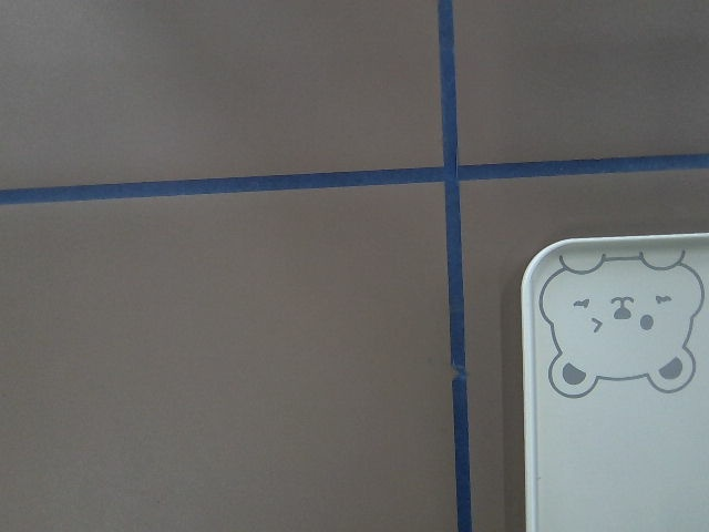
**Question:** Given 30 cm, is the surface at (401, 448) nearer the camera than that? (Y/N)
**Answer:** N.

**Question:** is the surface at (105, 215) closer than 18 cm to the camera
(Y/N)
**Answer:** N.

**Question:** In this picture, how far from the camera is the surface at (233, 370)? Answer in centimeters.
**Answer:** 35.4

